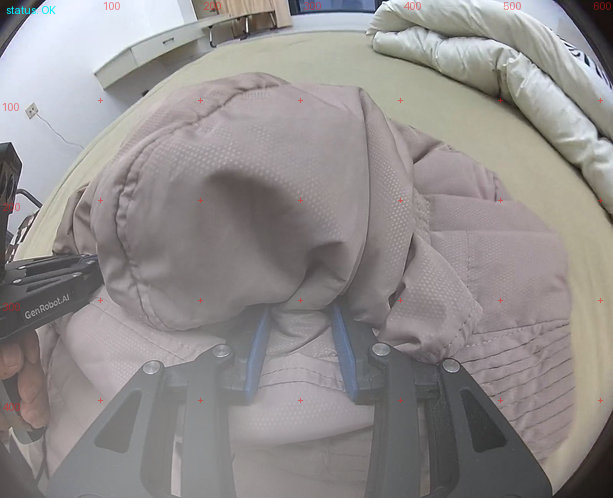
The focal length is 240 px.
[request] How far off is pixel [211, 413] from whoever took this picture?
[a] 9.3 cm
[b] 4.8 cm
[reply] b
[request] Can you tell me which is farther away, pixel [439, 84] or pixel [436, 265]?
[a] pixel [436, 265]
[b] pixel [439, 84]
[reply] b
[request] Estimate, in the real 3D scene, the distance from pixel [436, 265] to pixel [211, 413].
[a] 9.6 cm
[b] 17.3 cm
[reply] a
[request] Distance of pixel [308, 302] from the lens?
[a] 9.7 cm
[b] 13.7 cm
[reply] a
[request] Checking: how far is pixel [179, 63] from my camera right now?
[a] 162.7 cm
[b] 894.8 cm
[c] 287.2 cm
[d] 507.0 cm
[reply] a
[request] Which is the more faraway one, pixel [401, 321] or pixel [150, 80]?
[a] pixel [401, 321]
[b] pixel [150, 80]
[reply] b
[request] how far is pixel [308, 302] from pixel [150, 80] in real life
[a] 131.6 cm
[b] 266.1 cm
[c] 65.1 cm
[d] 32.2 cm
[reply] b
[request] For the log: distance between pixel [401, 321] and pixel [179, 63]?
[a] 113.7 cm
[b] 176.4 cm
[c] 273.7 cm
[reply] c
